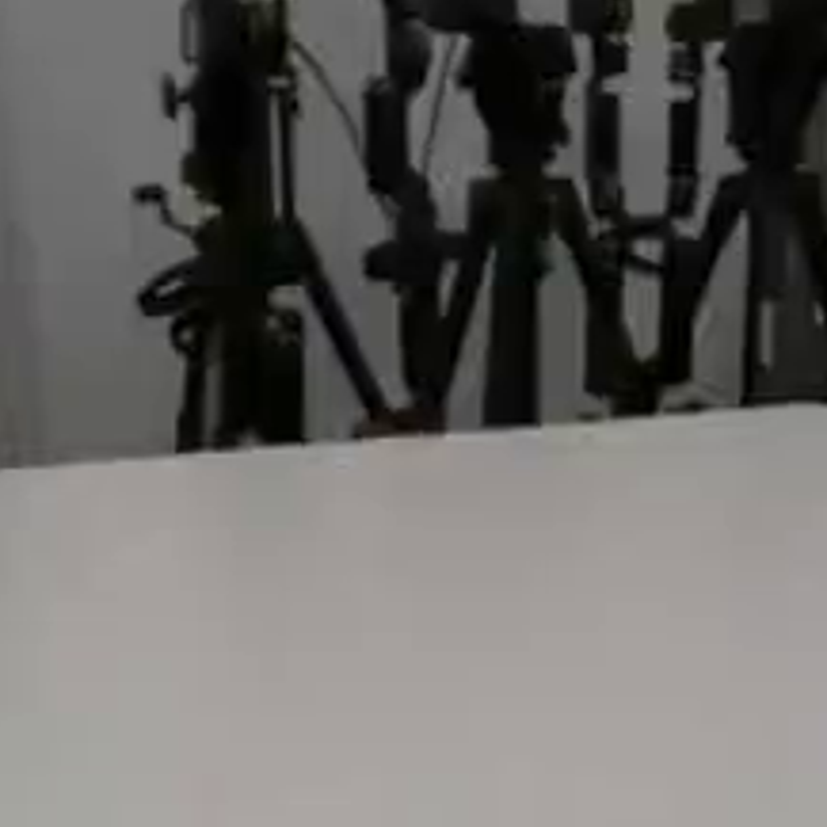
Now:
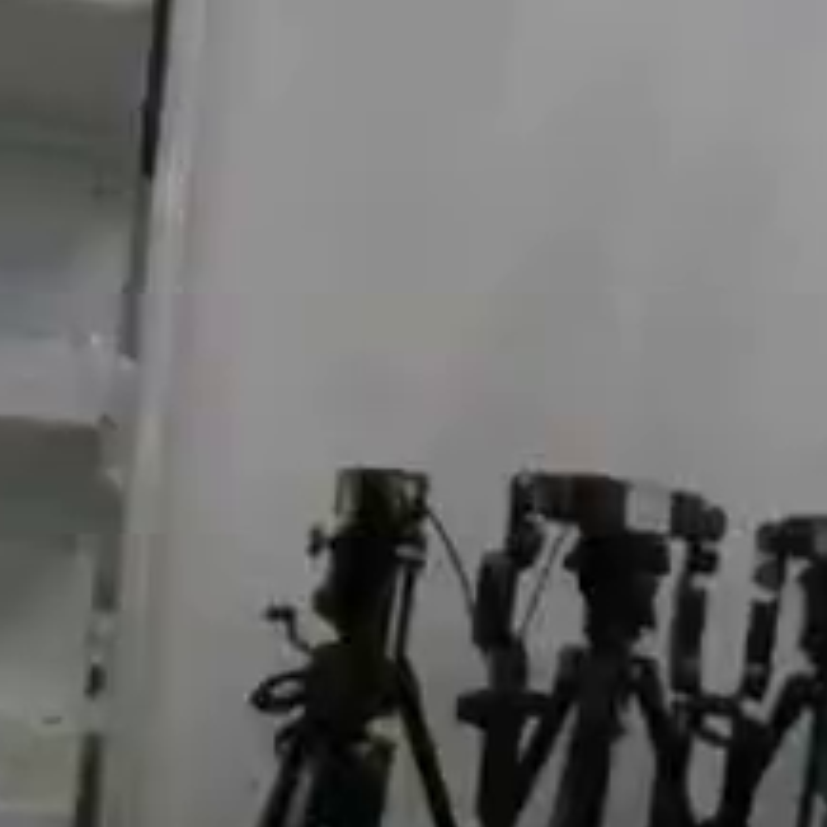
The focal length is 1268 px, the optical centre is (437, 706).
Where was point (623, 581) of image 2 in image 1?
[526, 92]
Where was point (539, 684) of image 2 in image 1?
[450, 223]
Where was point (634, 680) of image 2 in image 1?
[553, 207]
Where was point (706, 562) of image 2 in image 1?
[615, 58]
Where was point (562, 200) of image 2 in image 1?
out of view
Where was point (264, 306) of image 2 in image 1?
out of view
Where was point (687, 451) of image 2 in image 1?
out of view
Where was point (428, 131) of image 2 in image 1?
out of view
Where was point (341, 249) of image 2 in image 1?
out of view
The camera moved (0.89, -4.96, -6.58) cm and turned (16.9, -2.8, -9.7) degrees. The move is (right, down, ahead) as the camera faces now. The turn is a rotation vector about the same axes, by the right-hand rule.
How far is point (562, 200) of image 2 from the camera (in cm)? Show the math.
Same point in image 1: out of view, so can't triangulate
Estimated depth ≈ 170.7 cm
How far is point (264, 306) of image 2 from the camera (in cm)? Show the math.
Same point in image 1: out of view, so can't triangulate
Estimated depth ≈ 159.8 cm
